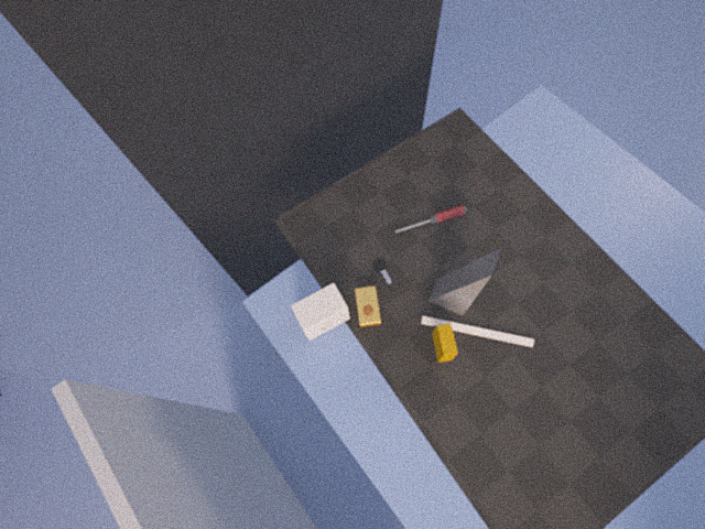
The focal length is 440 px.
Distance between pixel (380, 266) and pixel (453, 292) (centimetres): 14.8
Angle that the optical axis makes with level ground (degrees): 68
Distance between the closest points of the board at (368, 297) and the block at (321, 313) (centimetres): 1.5
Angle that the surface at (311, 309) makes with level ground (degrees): 0
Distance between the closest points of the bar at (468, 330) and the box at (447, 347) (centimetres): 0.6
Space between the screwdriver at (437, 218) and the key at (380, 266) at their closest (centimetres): 5.2
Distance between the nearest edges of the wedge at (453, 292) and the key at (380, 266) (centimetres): 6.8
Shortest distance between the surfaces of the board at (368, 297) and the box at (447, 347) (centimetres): 8.3
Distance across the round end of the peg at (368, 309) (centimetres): 1.7
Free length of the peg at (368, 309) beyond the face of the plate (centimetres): 0.6
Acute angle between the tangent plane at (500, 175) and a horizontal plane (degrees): 0
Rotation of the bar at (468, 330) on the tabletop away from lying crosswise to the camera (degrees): 13
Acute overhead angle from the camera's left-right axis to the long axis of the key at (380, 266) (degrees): 64
